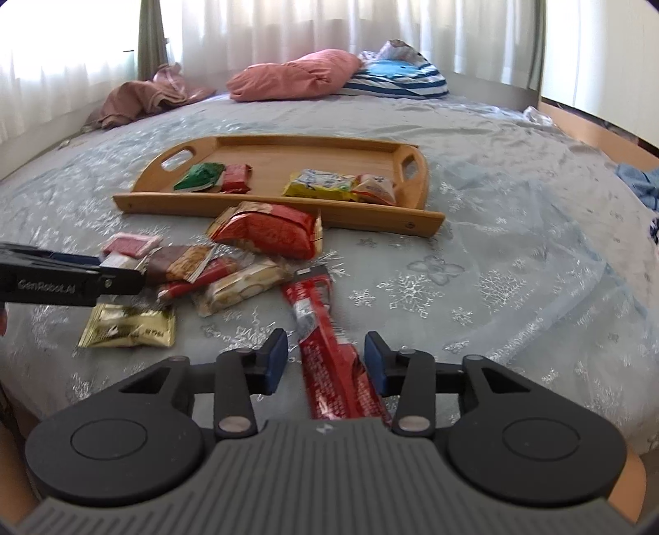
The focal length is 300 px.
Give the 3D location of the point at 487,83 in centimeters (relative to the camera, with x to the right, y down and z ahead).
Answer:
(90.5, -100.3, 133.2)

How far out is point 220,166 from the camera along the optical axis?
353mm

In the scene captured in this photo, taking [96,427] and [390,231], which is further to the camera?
[390,231]

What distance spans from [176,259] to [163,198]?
128 mm

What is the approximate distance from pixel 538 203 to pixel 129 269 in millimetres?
454

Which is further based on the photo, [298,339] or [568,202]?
[568,202]

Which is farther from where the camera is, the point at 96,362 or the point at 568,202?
the point at 568,202

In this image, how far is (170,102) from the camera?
1.119 metres

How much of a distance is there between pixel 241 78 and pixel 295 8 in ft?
2.285

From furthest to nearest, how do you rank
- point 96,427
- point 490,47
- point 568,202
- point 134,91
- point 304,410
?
point 490,47 > point 134,91 > point 568,202 > point 304,410 > point 96,427

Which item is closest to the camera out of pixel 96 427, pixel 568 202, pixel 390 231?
pixel 96 427

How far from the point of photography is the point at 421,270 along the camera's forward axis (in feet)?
0.769

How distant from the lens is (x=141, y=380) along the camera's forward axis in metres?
0.070

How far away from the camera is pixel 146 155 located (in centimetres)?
47.0

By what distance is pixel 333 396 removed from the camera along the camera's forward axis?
0.117 m

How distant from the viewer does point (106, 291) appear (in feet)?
0.513

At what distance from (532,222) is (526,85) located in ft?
5.420

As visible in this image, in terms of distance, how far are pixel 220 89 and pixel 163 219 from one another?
1647 millimetres

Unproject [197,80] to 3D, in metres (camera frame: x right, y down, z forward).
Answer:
(-0.777, -1.107, 1.516)

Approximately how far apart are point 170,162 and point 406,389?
494 mm

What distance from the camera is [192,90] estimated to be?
134.0 centimetres

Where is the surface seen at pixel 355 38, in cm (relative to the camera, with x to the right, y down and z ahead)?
(16.0, -120.2, 133.1)

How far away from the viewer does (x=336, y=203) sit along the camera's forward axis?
27.3 centimetres
